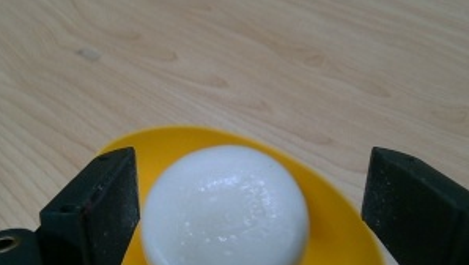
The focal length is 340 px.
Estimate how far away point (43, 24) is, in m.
0.30
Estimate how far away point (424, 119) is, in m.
0.22
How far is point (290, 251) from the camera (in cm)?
11.9
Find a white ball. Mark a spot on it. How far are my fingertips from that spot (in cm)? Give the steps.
Where the fingertips would meet: pixel (250, 177), depth ≈ 11.2 cm
White ball: pixel (227, 220), depth ≈ 12.5 cm
Forward = object depth − fingertip depth = 12.5 − 11.2 = 1.3 cm
Right of the fingertips ≈ -0.7 cm
Down from the fingertips ≈ 1.6 cm
Total distance = √(forward² + right² + down²) = √(1.3² + (-0.7)² + 1.6²) = 2.2 cm
